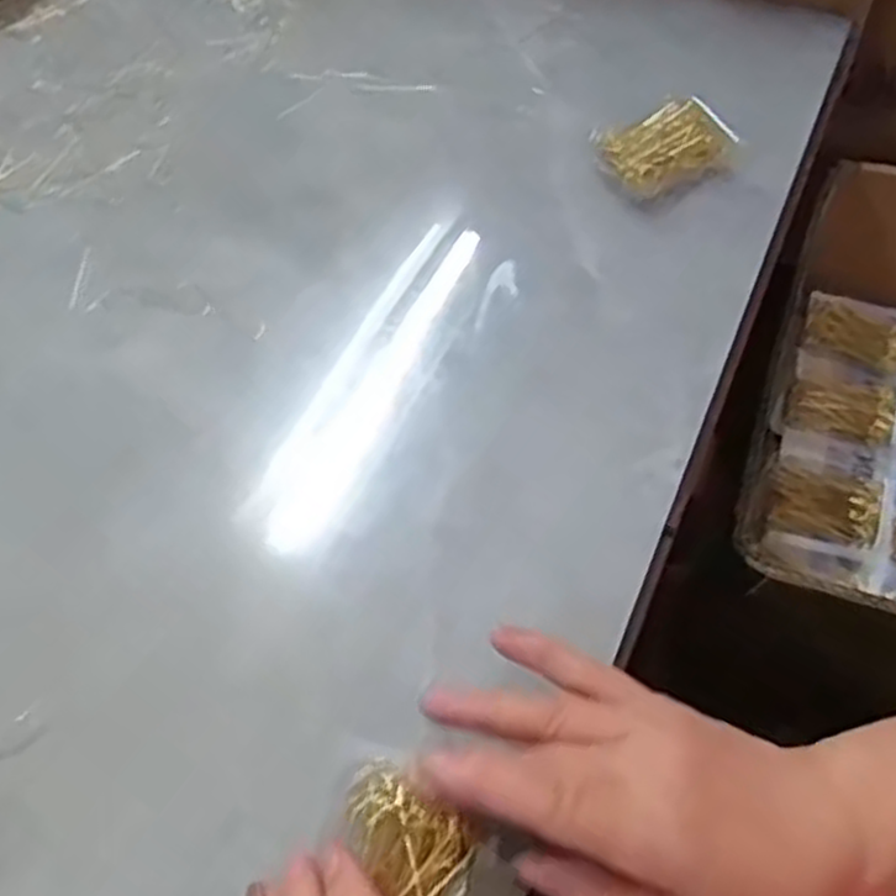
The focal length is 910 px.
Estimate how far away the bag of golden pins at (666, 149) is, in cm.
55.4
